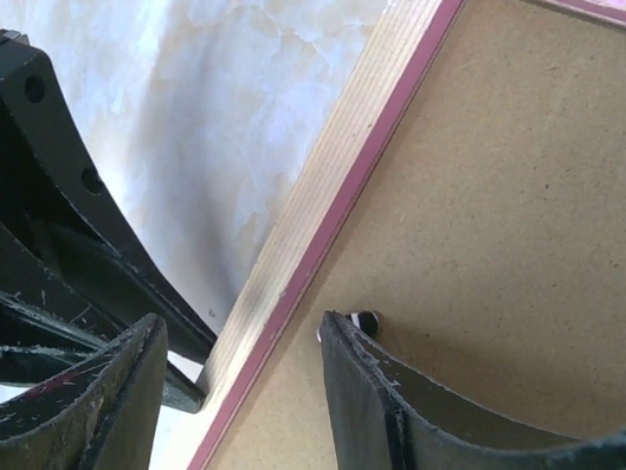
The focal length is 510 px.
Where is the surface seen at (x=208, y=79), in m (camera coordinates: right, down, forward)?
(-0.044, -0.065, 0.212)

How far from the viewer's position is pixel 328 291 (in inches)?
6.22

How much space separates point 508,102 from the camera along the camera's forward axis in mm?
129

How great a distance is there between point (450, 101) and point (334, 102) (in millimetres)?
44

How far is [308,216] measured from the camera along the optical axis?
15.2 cm

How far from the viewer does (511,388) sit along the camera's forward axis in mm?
124

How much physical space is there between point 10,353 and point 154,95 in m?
0.132

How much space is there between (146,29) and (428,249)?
0.187 meters

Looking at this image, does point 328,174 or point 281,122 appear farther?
point 281,122

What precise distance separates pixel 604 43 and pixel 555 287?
54 millimetres

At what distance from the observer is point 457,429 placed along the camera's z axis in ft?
0.237

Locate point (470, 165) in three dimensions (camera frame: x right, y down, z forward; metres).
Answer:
(0.039, -0.017, 0.133)

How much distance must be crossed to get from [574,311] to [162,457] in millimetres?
169

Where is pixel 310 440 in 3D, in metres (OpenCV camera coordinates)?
(-0.001, 0.066, 0.162)

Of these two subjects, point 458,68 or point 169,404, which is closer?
point 458,68

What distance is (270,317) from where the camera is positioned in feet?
0.525

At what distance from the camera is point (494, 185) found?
130mm

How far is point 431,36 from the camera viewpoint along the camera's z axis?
13.6 centimetres

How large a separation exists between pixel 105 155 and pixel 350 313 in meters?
0.180

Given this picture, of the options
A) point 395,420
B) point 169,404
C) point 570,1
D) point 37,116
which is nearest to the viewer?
point 395,420

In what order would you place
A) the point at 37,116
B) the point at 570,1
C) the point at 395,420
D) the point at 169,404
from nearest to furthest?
1. the point at 395,420
2. the point at 570,1
3. the point at 37,116
4. the point at 169,404

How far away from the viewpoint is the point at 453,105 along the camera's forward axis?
13.7cm

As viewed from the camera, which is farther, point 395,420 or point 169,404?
point 169,404
